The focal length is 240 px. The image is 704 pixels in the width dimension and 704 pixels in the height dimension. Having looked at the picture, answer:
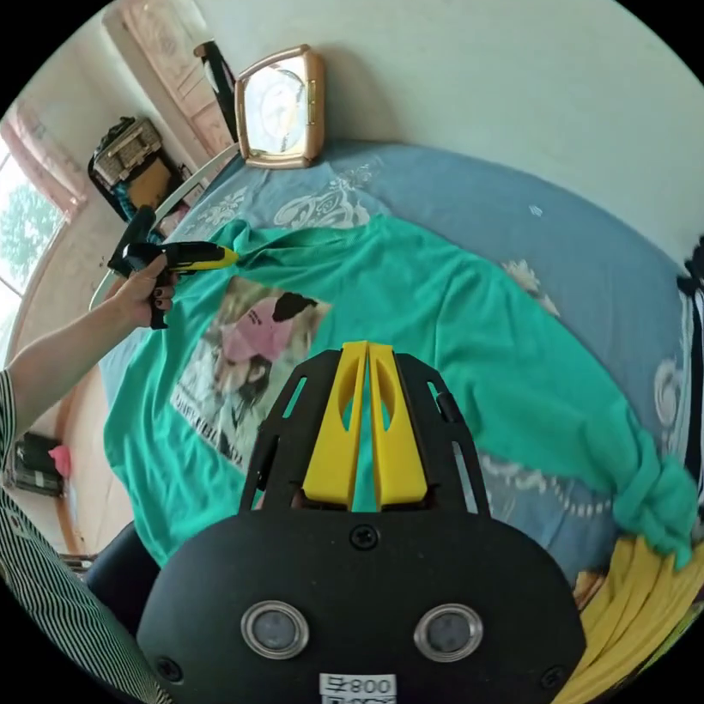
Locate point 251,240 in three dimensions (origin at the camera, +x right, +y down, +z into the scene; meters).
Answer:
(-0.185, -0.202, 0.392)

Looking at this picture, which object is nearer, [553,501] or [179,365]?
[553,501]

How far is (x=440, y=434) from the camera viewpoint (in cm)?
7.2

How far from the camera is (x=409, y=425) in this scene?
0.076 m

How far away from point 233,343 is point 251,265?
0.139 metres

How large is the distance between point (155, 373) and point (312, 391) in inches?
16.55

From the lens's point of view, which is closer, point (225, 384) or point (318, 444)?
point (318, 444)

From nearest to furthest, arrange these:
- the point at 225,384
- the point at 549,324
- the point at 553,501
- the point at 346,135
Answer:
the point at 553,501, the point at 549,324, the point at 225,384, the point at 346,135

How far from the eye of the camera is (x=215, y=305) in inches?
14.26

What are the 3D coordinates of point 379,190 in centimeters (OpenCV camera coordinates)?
(4.9, -29.8, 38.1)

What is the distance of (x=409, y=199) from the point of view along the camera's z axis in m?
0.352

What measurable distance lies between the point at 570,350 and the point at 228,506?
429 millimetres

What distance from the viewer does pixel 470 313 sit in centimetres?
24.1

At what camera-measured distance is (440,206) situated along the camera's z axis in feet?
1.083

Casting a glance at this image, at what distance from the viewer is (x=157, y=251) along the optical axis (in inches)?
9.39

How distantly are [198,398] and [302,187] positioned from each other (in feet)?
1.548

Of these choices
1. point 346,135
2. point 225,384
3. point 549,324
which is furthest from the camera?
point 346,135

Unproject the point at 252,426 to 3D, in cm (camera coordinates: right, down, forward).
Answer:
(-11.9, 8.8, 26.5)

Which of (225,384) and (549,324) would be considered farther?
(225,384)

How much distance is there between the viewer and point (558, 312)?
8.83 inches

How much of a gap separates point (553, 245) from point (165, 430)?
0.645 m

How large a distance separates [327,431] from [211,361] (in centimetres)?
31.7

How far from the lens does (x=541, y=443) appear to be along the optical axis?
17.4cm
